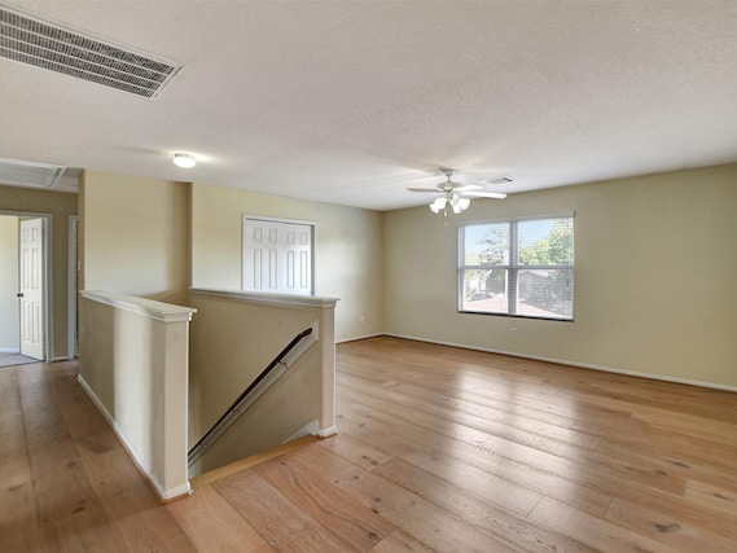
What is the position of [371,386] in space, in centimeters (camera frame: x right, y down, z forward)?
(4, 120, 413)

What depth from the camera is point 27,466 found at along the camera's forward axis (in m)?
2.56

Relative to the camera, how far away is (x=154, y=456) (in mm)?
2321

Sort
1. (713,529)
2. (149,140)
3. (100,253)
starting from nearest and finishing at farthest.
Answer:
(713,529), (149,140), (100,253)

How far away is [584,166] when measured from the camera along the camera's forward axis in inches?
155

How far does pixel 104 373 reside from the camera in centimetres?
346

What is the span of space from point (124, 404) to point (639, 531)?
333cm

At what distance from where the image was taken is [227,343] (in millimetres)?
4201

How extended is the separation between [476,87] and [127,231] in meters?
4.21

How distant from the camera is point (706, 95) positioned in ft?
7.50

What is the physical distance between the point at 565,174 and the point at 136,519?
479cm

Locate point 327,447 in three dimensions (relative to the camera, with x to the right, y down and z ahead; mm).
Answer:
(-293, 1229, 2736)

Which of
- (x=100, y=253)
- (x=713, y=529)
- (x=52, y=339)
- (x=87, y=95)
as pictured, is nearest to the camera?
(x=713, y=529)

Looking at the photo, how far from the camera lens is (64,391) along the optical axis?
4077 mm

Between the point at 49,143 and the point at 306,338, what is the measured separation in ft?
9.14

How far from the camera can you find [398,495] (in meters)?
2.14

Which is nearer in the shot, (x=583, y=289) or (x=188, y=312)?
(x=188, y=312)

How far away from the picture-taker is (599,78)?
211 centimetres

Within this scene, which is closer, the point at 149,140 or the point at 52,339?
the point at 149,140

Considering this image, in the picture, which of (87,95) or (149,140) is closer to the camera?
(87,95)

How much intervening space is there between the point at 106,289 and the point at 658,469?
5.36 meters

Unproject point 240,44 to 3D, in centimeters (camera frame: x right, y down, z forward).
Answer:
(-61, -112, 185)

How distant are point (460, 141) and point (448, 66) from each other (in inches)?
49.5
